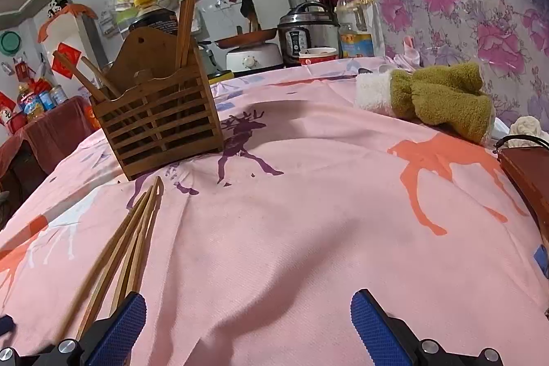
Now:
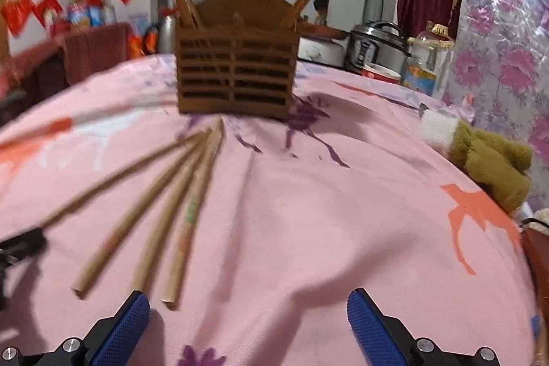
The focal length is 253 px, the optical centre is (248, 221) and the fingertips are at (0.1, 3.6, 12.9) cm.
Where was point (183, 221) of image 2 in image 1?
[130, 286]
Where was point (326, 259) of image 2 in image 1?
[254, 282]
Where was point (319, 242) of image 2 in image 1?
[247, 267]
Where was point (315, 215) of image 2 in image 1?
[245, 240]
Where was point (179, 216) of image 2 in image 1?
[128, 282]
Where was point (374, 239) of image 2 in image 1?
[307, 242]
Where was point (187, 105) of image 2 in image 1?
[131, 170]
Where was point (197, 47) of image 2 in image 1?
[119, 115]
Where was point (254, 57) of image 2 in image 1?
[169, 103]
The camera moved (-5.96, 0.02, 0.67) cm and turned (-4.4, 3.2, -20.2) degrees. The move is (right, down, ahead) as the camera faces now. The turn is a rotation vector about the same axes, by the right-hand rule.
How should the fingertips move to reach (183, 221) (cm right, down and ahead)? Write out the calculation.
In image 1: (130, 286)
Lens distortion: too large to triangulate
Depth by eye ≈ 15.7 cm
Right of the camera ≈ -4.2 cm
Down from the camera ≈ 0.0 cm
Offset = (right, down, depth) - fingertips = (-4.2, 0.0, 15.7) - (0.1, 3.6, 12.9) = (-4.3, -3.6, 2.8) cm
Between the fingers? no
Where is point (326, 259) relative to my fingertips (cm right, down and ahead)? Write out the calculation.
In image 1: (254, 282)
Lens distortion: small
With the camera's turn undone = (254, 282) rotated by (4.4, -3.2, 20.2) degrees = (222, 258)
Disparity in x = 222 - 326 = -104 px
Pixels from centre = 222 - 248 = -26 px
Depth = (focal length * move right - pixels from centre * move ahead) / disparity = (253 * (-5.96) - (-26) * 0.67) / (-104) = (-1507.88 - (-17.42)) / (-104) = -1490.46 / (-104) = 14.3 cm
Right of the camera ≈ 4.6 cm
Down from the camera ≈ 2.2 cm
Offset = (right, down, depth) - fingertips = (4.6, 2.2, 14.3) - (0.1, 3.6, 12.9) = (4.5, -1.4, 1.4) cm
Between the fingers? no
